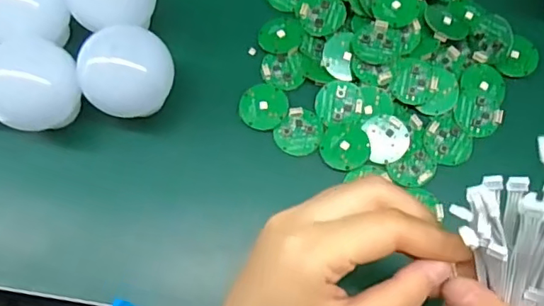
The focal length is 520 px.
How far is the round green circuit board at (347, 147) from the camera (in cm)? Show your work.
Endpoints: (318, 148), (370, 148)
Actual span ≈ 3.7 cm
Span in pixels = 370 - 318 = 52 px
Depth = focal length * actual span / span in pixels = 520 * 3.7 / 52 = 37.0 cm
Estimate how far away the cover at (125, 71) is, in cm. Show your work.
Endpoints: (76, 71), (174, 71)
Actual span ≈ 6.6 cm
Span in pixels = 174 - 76 = 98 px
Depth = focal length * actual span / span in pixels = 520 * 6.6 / 98 = 35.0 cm
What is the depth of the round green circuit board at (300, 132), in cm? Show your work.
Endpoints: (272, 132), (322, 132)
Actual span ≈ 3.6 cm
Span in pixels = 322 - 272 = 50 px
Depth = focal length * actual span / span in pixels = 520 * 3.6 / 50 = 37.4 cm
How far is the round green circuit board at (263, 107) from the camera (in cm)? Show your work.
Endpoints: (238, 107), (289, 107)
Actual span ≈ 3.7 cm
Span in pixels = 289 - 238 = 51 px
Depth = focal length * actual span / span in pixels = 520 * 3.7 / 51 = 37.7 cm
